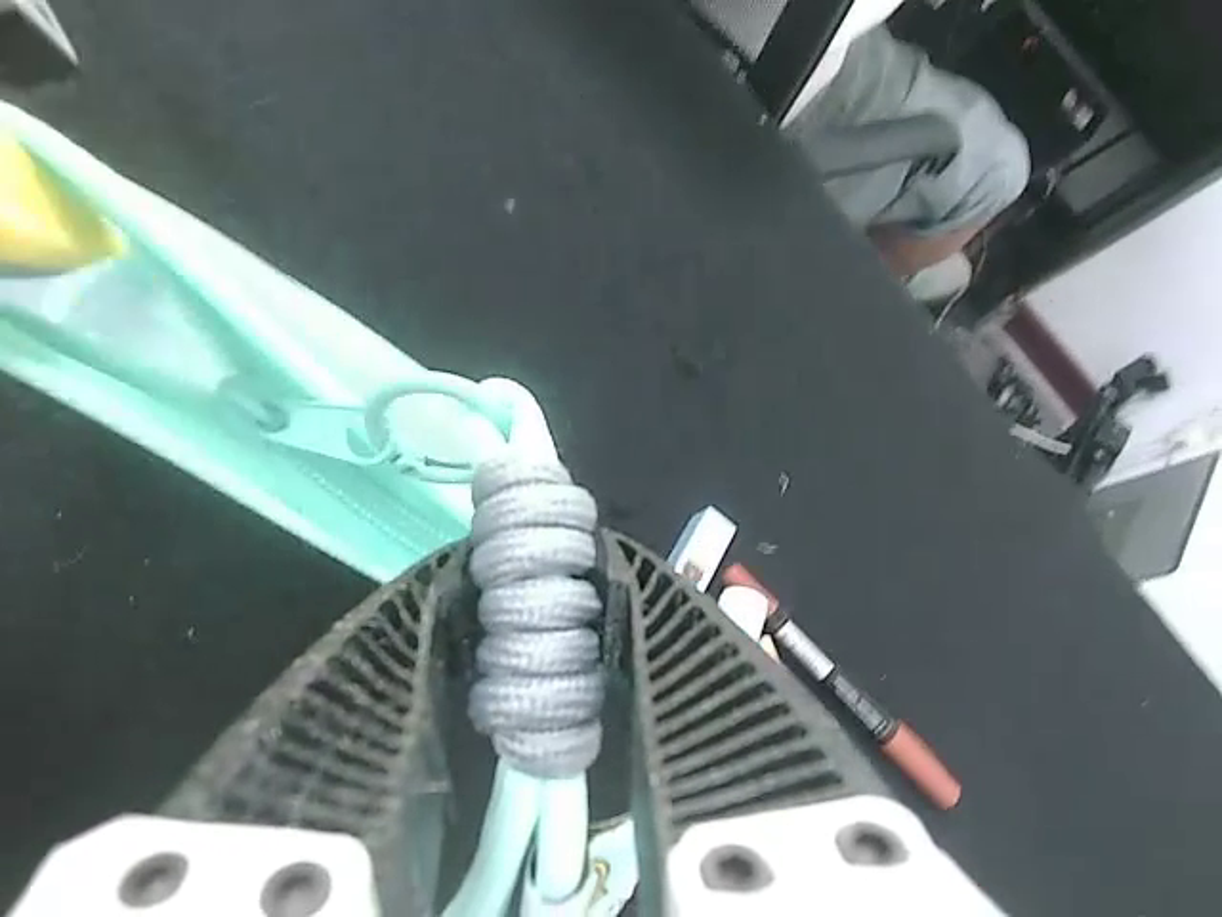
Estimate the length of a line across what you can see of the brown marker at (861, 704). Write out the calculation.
Real span ≈ 13.8 cm
Endpoints: (726, 569), (957, 800)
Apparent span = √((957 - 726)² + (800 - 569)²) = 327 px
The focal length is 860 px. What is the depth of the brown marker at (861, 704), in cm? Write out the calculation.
Distance = focal length · real span / apparent span = 860 · 13.8 / 327 = 36.3 cm
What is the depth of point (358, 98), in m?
0.379
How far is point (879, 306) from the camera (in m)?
0.475
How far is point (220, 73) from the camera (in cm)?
35.5
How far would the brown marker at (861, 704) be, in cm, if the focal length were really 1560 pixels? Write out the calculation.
Distance = focal length · real span / apparent span = 1560 · 13.8 / 327 = 65.8 cm
